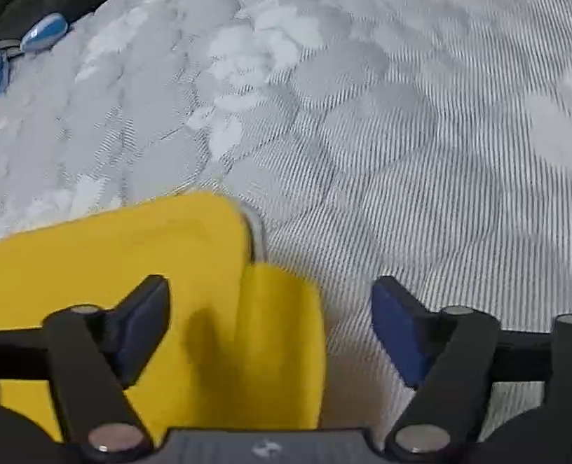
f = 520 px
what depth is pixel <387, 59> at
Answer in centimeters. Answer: 34.4 cm.
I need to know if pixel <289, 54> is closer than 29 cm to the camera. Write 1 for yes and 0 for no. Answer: 0
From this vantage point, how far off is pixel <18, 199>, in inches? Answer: Close to 17.3 in.
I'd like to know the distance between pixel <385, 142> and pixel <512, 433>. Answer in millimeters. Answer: Approximately 251 mm.
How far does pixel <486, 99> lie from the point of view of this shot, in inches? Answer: About 11.0 in.
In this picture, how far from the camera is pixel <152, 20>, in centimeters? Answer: Roughly 58.8 cm.
